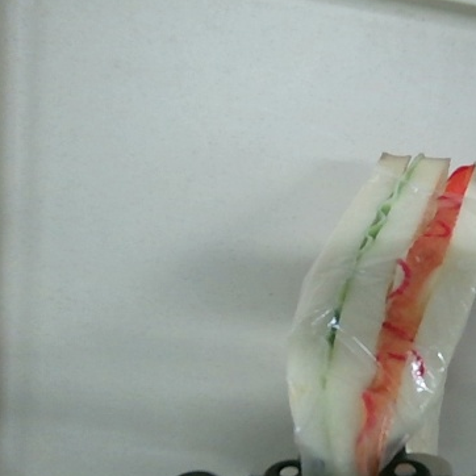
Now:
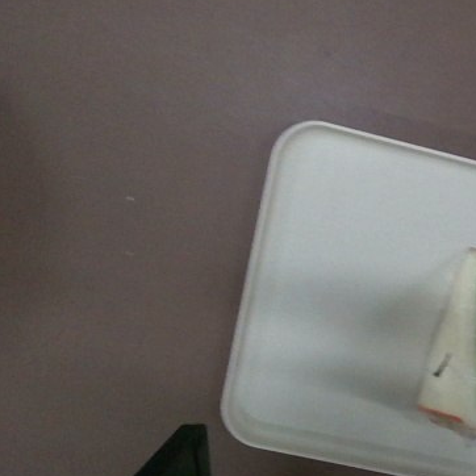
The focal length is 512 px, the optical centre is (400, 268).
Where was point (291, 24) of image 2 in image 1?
out of view
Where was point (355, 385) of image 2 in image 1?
[211, 417]
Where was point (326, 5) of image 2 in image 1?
out of view
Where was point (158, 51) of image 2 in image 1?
out of view
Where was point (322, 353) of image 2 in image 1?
[143, 366]
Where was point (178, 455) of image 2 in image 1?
on the gripper
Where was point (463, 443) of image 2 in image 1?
out of view
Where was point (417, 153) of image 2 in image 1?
out of view
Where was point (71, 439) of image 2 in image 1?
out of view
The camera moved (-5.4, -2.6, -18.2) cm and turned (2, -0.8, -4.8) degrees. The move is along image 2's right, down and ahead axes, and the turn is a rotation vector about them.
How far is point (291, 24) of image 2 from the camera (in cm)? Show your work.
Same point in image 1: out of view, so can't triangulate
Estimated depth ≈ 37.7 cm
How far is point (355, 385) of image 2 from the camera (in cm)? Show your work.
Same point in image 1: (211, 417)
Lens distortion: small
Corrected for the turn = (211, 417) rotated by (-2, 0.8, 4.8) degrees = (205, 420)
Disparity in x = 205 − 355 = -150 px
Pixels from centre = 205 − 400 = -195 px
Depth = (focal length × move right − pixels from centre × move ahead) ÷ disparity = (512 × (-5.4) − (-195) × (-18.2)) ÷ (-150) = (-2764.8 − 3549) ÷ (-150) = -6313.8 ÷ (-150) = 42.1 cm
